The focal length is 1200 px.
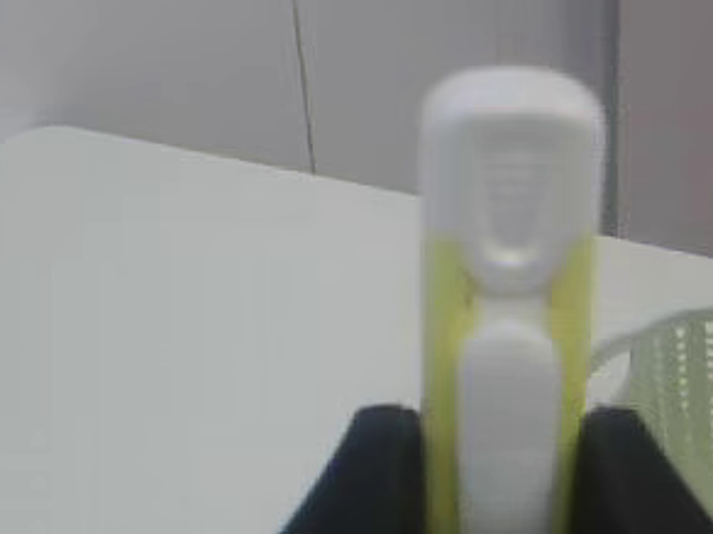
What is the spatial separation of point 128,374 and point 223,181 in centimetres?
24.2

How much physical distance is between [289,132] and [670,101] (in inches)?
31.20

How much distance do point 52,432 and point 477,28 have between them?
1.026 m

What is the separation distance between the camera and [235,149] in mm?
1161

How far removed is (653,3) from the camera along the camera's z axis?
1.726 meters

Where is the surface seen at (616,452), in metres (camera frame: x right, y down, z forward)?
(0.023, 0.016, 0.106)

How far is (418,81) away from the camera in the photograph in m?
1.400

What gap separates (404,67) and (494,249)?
129.2 centimetres

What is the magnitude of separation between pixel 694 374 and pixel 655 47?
1.394 meters

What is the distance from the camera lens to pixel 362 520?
9.6 centimetres

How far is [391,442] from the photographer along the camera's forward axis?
110mm

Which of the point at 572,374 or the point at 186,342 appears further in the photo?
the point at 186,342

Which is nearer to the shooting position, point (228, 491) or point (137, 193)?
point (228, 491)

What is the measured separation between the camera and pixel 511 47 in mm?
1573

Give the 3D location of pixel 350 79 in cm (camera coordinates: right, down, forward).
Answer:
(-0.7, -20.2, 128.7)

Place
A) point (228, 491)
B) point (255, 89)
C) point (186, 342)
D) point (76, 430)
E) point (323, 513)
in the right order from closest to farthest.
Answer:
point (323, 513) → point (228, 491) → point (76, 430) → point (186, 342) → point (255, 89)

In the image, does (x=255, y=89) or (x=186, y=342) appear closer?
(x=186, y=342)

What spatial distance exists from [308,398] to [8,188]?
360mm

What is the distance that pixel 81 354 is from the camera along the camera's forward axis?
2.091ft

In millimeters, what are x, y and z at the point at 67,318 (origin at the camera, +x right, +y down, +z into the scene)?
(-155, 27, 673)

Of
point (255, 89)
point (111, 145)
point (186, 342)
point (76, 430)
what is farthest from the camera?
point (255, 89)

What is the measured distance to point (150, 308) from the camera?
0.676m

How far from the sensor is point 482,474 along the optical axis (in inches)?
4.11
